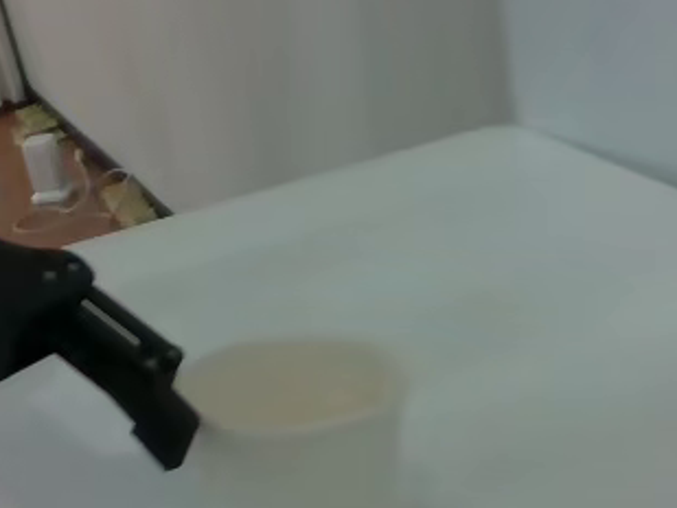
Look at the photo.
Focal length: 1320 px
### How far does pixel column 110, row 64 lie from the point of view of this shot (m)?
That's 2.212 m.

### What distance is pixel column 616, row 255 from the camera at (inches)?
Close to 25.4 in.

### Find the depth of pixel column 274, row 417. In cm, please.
Close to 41.3 cm.

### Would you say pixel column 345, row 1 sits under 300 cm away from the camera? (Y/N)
Y

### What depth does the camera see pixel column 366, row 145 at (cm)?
Roughly 133.0 cm from the viewpoint.

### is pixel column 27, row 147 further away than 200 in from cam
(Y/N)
N

